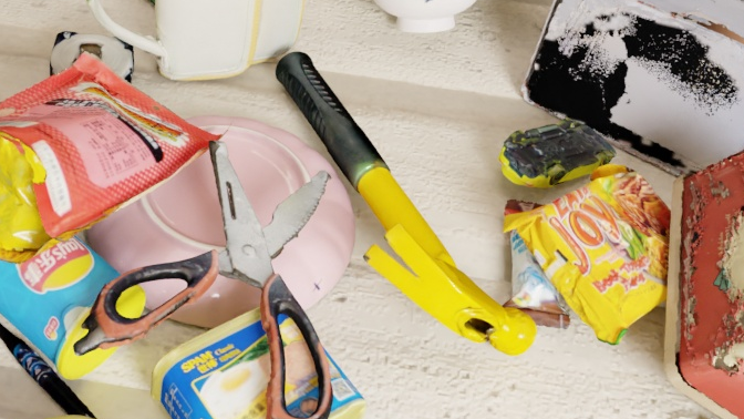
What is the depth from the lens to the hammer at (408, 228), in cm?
71.8
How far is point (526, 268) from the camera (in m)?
0.69
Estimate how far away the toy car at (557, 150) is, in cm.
77.4
